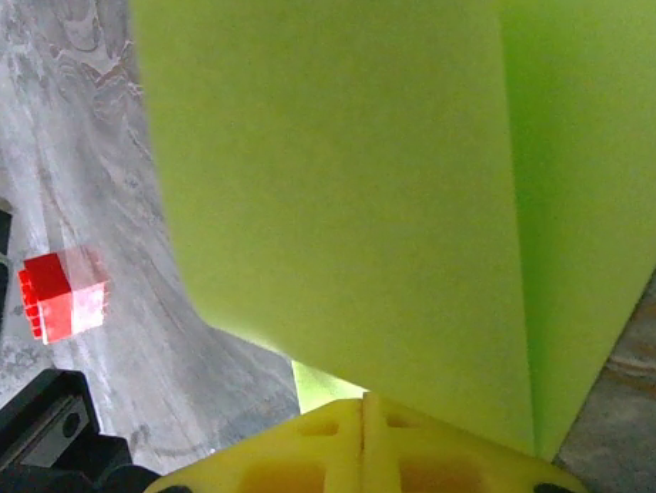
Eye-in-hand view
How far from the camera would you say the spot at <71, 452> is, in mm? 148 mm.
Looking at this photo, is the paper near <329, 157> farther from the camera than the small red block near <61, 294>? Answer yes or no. No.
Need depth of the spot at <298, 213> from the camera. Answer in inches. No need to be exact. 3 in.
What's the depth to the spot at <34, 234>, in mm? 444 mm.
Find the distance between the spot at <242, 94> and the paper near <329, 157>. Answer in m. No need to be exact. 0.02 m.
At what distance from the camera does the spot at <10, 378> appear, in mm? 677 mm.
